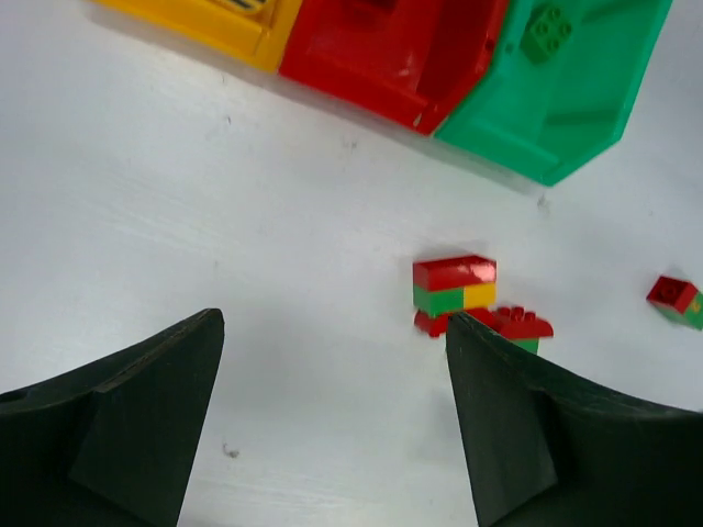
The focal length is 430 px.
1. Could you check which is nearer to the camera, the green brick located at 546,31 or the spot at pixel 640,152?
Of the green brick located at 546,31 and the spot at pixel 640,152, the one in front from the camera's view is the green brick located at 546,31.
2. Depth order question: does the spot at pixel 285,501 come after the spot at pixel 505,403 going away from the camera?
Yes
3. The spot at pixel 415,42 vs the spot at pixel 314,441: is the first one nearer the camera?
Yes
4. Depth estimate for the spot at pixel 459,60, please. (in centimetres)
The depth of the spot at pixel 459,60 is 28.4 cm.
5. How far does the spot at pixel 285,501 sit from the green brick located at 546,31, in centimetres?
The distance separating the green brick located at 546,31 and the spot at pixel 285,501 is roughly 45.2 cm.
